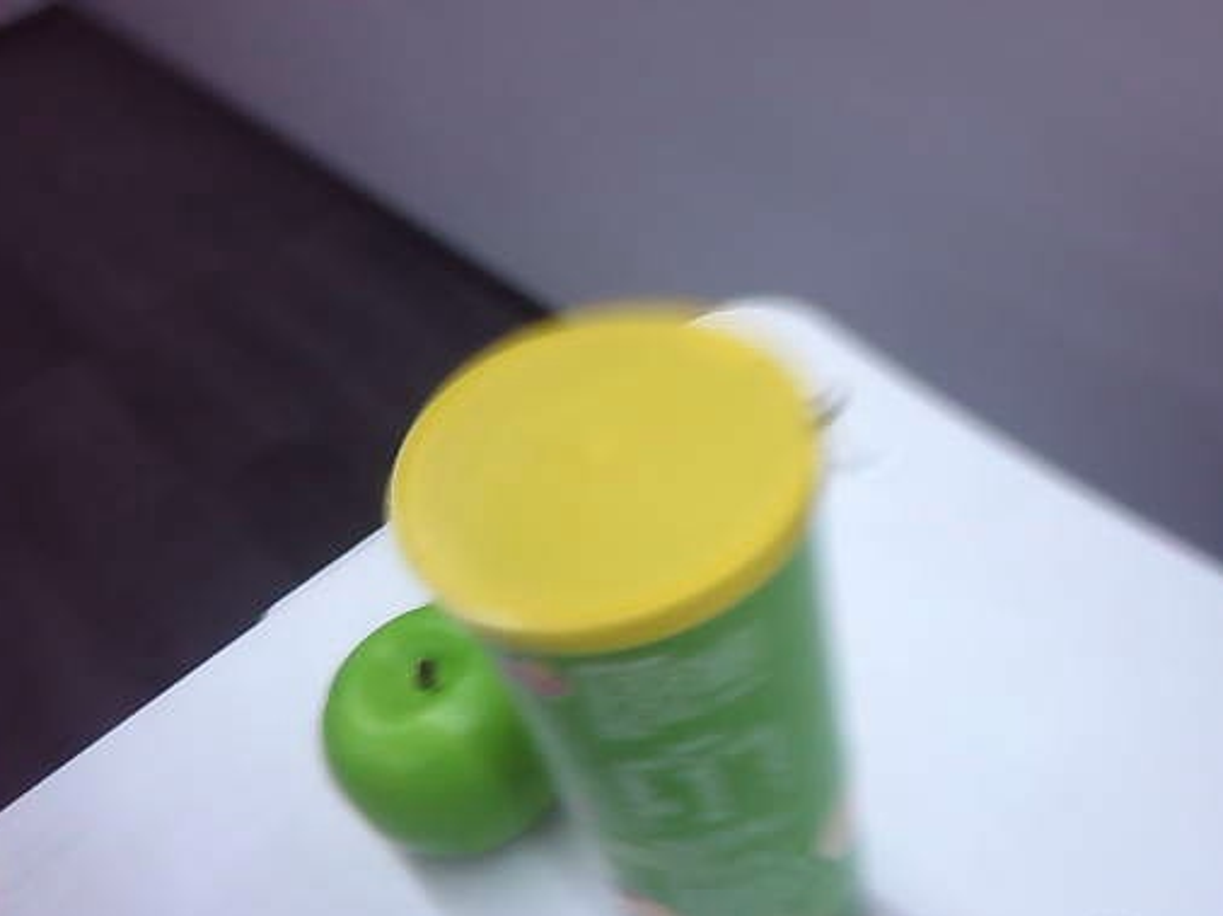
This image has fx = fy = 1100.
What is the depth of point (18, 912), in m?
0.38
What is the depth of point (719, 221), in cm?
114.4
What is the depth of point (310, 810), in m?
0.39
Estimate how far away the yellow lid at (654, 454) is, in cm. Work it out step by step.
Real size ≈ 6.6 cm
Opposite edges: (418, 573), (796, 384)
Apparent size = sqrt((796 - 418)^2 + (573 - 384)^2) = 423 px
Depth = focal length * real size / apparent size = 1100 * 6.6 / 423 = 17.2 cm
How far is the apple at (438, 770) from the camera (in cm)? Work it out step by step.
Real size ≈ 7.8 cm
Opposite edges: (370, 633), (479, 852)
Apparent size = sqrt((479 - 370)^2 + (852 - 633)^2) = 245 px
Depth = focal length * real size / apparent size = 1100 * 7.8 / 245 = 35.0 cm
